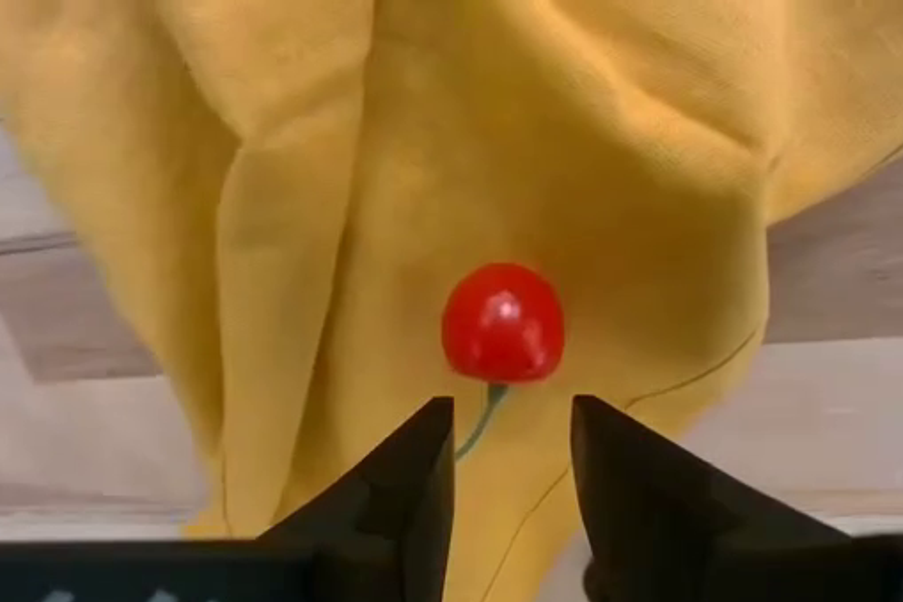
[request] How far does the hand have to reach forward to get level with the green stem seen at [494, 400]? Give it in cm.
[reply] approximately 2.3cm
